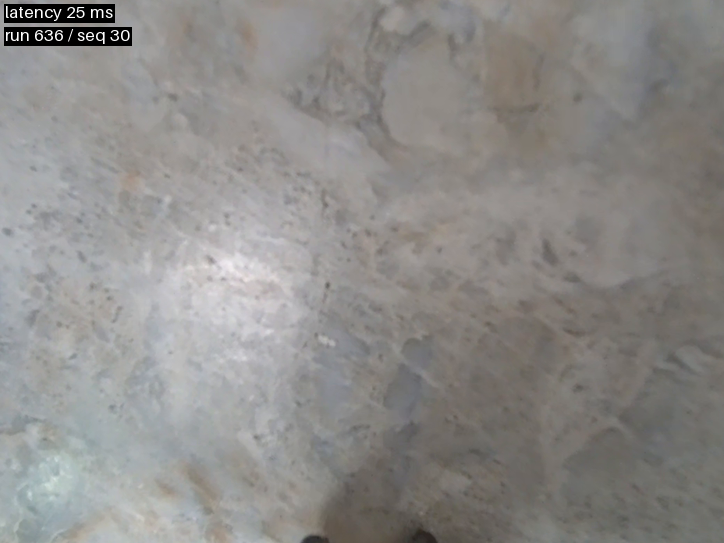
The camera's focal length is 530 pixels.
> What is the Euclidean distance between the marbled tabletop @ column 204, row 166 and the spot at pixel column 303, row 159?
Approx. 1.5 centimeters
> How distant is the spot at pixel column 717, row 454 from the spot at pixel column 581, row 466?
Approx. 2.0 centimeters
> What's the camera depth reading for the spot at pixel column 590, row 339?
Approx. 7.7 centimeters
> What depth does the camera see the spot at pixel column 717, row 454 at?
Approx. 8.1 centimeters
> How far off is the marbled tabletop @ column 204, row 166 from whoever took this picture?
Approx. 7.6 centimeters
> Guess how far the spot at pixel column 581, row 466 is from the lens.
Approx. 8.5 centimeters
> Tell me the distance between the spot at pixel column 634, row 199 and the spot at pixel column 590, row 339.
Approx. 2.0 centimeters
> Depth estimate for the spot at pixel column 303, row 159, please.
Approx. 7.3 centimeters
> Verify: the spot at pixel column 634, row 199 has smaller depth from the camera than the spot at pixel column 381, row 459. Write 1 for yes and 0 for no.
1
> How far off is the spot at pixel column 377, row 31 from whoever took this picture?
Approx. 6.6 centimeters
